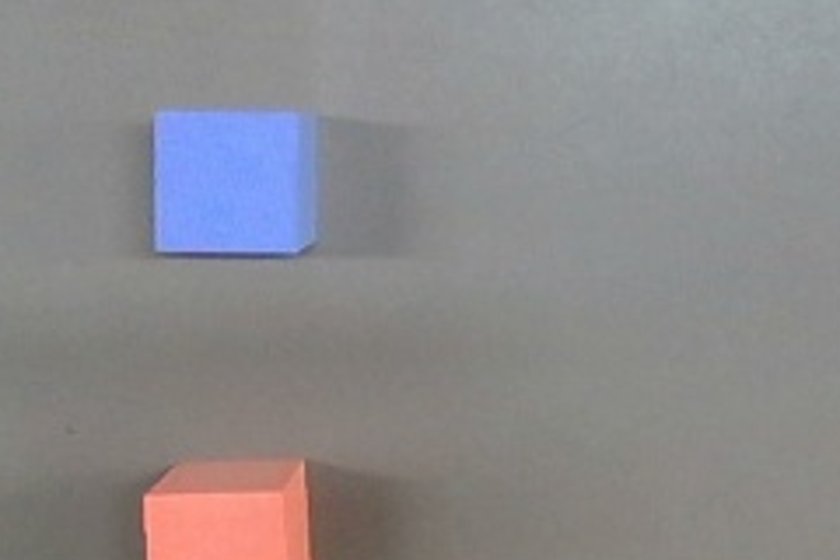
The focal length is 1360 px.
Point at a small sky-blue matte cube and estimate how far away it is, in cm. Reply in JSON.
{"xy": [236, 169], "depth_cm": 56.8}
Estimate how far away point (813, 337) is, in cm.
64.1
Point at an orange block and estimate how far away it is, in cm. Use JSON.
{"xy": [229, 519], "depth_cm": 59.0}
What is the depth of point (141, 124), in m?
0.630
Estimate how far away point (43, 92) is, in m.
0.628
